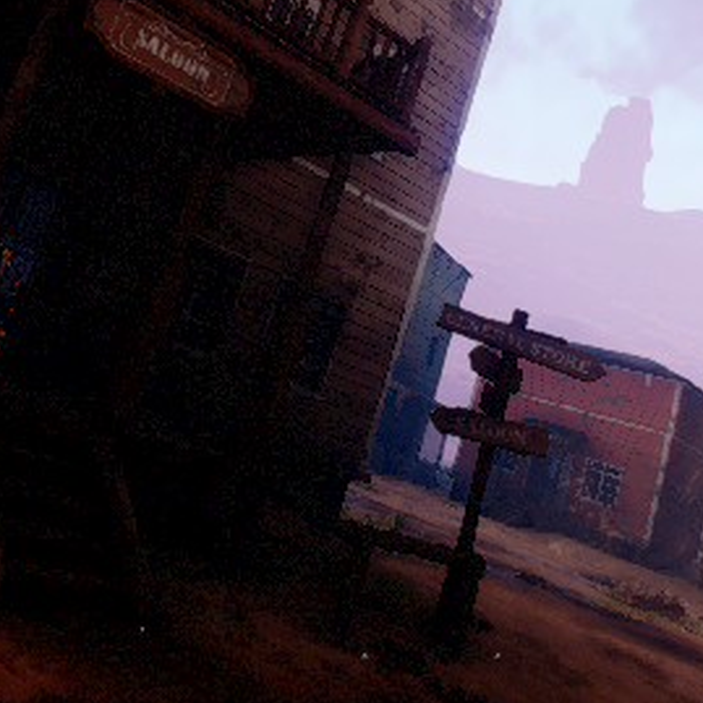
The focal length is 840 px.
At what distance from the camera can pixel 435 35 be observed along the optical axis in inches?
535

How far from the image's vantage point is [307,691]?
6012 millimetres

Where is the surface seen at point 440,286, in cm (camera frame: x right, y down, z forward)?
(436, -370, 4403)

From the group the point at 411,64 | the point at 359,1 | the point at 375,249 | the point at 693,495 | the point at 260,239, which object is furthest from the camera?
the point at 693,495

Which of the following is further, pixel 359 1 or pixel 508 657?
pixel 508 657

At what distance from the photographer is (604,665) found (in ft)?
37.7

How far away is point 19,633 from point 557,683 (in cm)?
600

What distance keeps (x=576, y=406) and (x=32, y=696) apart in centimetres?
3353

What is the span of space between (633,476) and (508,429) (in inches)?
1062

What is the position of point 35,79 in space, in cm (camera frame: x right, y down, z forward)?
(-274, -235, 666)

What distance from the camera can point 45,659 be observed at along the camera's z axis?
4729 millimetres

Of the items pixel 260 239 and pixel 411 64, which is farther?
pixel 260 239

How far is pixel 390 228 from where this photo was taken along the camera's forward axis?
534 inches

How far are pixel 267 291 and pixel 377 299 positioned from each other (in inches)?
85.8

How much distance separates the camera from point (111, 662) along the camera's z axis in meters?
5.07

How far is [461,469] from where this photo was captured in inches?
1510

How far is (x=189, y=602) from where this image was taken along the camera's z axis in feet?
21.8

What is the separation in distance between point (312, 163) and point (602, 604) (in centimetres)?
1065

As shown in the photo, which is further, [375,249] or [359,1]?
[375,249]

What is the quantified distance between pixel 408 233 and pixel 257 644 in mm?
8505

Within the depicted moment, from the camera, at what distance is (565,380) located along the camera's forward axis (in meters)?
36.6

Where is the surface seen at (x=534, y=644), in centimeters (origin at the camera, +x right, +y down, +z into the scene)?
(202, 323, 1105)

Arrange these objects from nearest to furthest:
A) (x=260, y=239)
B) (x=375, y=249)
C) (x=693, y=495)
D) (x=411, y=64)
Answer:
(x=411, y=64) < (x=260, y=239) < (x=375, y=249) < (x=693, y=495)
